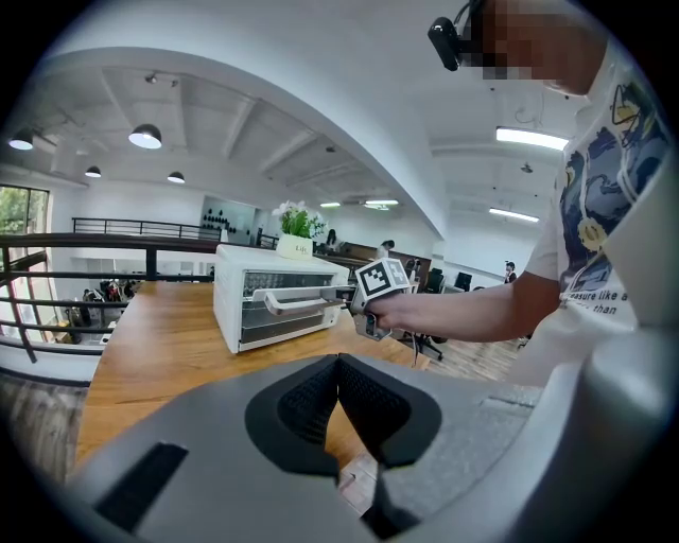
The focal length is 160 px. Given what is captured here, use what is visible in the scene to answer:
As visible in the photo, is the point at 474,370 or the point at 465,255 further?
the point at 465,255

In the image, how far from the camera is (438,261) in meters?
5.129

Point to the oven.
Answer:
[277,302]

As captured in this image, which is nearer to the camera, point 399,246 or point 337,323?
point 337,323

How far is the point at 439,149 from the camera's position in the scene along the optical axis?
8.461ft

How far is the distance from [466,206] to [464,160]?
2.452 meters

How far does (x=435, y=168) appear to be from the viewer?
3116mm

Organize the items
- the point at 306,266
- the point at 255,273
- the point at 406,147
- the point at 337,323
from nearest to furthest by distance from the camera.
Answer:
the point at 255,273, the point at 306,266, the point at 337,323, the point at 406,147

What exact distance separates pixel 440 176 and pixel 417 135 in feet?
5.893

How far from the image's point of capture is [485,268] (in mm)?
4075

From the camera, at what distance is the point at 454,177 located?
10.989 ft

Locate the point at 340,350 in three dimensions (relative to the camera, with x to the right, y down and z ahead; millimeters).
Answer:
(2, 305, 571)

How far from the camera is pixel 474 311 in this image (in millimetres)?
257

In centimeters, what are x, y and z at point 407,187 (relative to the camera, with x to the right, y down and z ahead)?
(116.7, -142.9, 242.7)

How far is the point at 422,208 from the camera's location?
305.7 centimetres

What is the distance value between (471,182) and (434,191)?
1.216 meters

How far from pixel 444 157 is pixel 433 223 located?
5.398ft

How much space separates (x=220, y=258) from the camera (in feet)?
1.469
